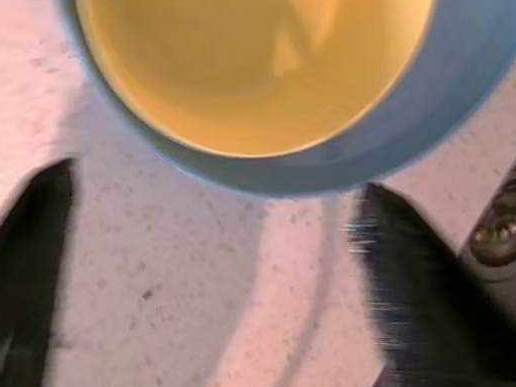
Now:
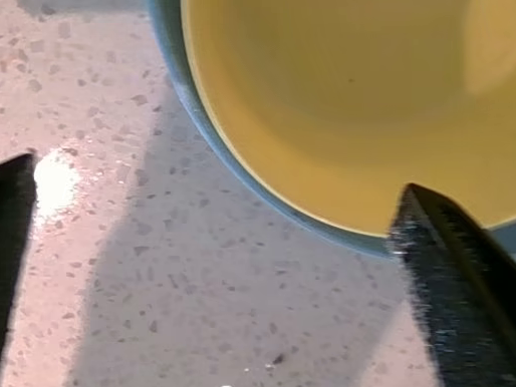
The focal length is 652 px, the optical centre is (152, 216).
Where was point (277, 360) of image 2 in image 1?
[145, 295]
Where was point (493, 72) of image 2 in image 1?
[299, 58]
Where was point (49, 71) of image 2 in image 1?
out of view
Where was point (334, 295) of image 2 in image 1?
[190, 237]
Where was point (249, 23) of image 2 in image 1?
[123, 6]
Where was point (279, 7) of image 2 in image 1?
out of view
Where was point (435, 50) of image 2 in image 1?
[258, 39]
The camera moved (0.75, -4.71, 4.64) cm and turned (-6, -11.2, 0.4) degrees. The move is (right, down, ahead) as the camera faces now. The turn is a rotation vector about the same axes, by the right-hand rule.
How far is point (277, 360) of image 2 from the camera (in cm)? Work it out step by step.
Same point in image 1: (145, 295)
Lens distortion: small
Corrected for the turn = (145, 295) rotated by (6, 11.2, -0.4) degrees = (274, 226)
Parallax in y = 226 - 360 = -134 px
Pixels from centre = 226 - 216 = 10 px
Depth = (focal length × move down - pixels from centre × move ahead) / parallax = (652 × (-4.71) - 10 × 4.64) / (-134) = (-3070.92 - 46.4) / (-134) = -3117.32 / (-134) = 23.3 cm
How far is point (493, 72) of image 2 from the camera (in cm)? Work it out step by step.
Same point in image 1: (299, 58)
Lens distortion: small
Corrected for the turn = (299, 58) rotated by (6, 11.2, -0.4) degrees = (447, -32)
Parallax in y = -32 - 72 = -104 px
Pixels from centre = -32 - 216 = -248 px
Depth = (focal length × move down - pixels from centre × move ahead) / parallax = (652 × (-4.71) - (-248) × 4.64) / (-104) = (-3070.92 - (-1150.72)) / (-104) = -1920.2 / (-104) = 18.5 cm
